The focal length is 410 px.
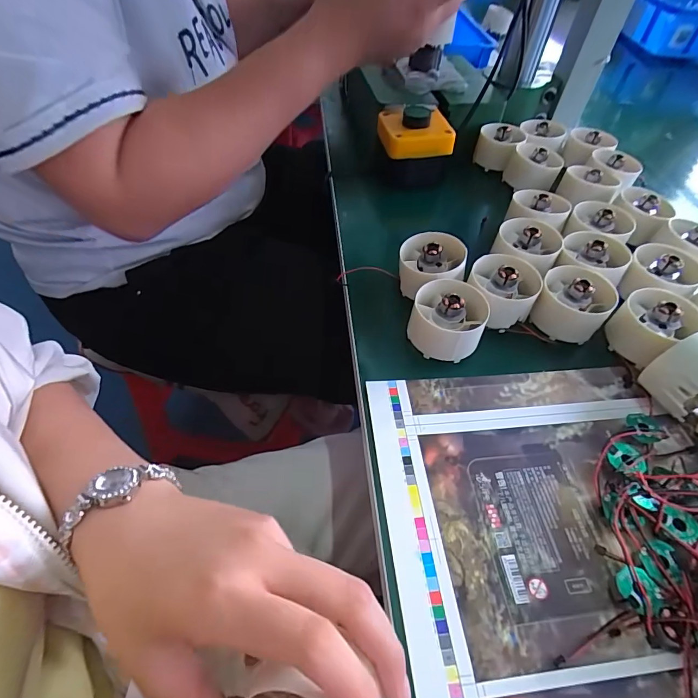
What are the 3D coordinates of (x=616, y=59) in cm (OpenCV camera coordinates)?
(53.8, -58.2, 81.6)

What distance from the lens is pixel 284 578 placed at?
0.16 meters

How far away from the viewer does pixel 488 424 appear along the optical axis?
26.8 centimetres

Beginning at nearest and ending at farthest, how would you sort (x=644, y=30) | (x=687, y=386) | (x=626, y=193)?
(x=687, y=386) → (x=626, y=193) → (x=644, y=30)

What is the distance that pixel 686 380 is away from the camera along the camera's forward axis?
25.0 centimetres

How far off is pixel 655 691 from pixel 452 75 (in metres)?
0.56

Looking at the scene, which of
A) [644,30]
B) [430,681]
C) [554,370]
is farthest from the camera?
[644,30]

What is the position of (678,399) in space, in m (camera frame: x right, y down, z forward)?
(0.206, 0.031, 0.255)

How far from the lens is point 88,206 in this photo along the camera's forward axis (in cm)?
33.7

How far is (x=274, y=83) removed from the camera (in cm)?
31.0

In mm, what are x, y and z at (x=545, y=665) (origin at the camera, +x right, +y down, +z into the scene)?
(91, 146, 190)

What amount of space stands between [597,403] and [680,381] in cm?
4.8

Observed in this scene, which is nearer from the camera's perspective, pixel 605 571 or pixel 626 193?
pixel 605 571

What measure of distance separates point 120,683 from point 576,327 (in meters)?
0.39

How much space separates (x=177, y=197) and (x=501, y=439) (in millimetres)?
300

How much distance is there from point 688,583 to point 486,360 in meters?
0.16

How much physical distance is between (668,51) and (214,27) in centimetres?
85.3

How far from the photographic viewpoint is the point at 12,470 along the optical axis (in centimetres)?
18.9

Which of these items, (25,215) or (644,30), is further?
(644,30)

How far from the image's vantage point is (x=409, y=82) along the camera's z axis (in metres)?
0.47

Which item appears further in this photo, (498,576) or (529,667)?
(498,576)

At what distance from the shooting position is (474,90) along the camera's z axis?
1.561ft

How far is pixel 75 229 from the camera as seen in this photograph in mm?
437
